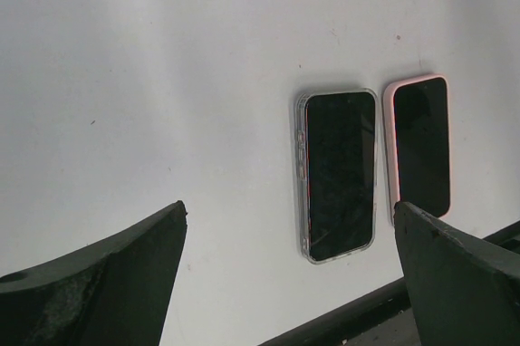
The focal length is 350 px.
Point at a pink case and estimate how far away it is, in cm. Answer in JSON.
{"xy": [390, 93], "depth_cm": 31.4}
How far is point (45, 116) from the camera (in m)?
0.207
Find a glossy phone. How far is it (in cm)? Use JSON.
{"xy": [335, 121], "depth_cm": 29.1}
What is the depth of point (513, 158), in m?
0.436
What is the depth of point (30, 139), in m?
0.206
